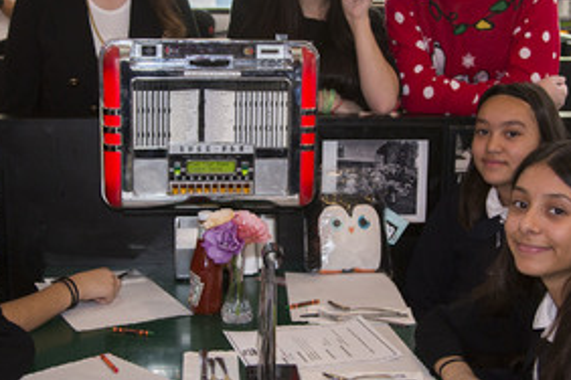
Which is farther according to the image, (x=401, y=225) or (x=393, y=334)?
(x=401, y=225)

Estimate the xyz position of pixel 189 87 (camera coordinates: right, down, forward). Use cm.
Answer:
(-22, -24, 231)

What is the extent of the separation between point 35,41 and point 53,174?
0.39 m

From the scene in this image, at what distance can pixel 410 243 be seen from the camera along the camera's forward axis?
2.79 meters

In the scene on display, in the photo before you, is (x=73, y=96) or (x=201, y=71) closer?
(x=201, y=71)

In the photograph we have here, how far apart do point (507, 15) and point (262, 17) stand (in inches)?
26.3

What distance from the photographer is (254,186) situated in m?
2.37

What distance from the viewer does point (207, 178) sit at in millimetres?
2353

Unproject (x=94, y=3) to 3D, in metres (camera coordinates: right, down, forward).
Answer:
(-0.53, -0.52, 2.73)

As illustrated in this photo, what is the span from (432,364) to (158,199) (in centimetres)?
78

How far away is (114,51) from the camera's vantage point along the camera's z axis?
2247 mm

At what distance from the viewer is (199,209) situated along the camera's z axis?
242 centimetres

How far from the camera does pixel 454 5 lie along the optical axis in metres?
2.72

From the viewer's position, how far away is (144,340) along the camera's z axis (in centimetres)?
210

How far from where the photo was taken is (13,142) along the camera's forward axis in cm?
256

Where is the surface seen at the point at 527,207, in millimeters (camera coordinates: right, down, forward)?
(442, 31, 1804)

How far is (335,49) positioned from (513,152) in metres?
0.68

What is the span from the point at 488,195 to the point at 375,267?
356 millimetres

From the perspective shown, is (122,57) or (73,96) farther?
(73,96)

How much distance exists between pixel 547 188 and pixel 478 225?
634 mm

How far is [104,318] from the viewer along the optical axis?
2222 mm
